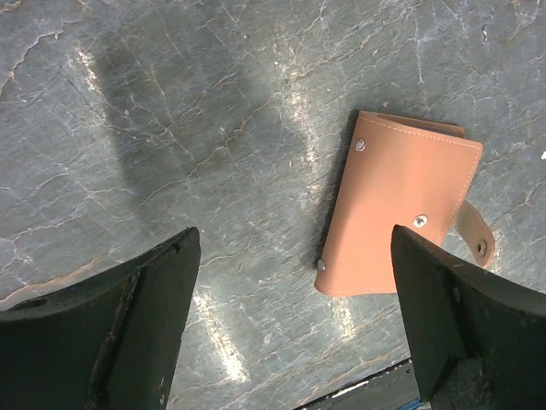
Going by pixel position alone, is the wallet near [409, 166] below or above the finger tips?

Above.

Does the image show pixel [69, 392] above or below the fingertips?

Below.

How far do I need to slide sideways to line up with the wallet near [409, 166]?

0.061 m to the right.

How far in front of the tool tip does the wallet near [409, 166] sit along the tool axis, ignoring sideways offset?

0.051 m.

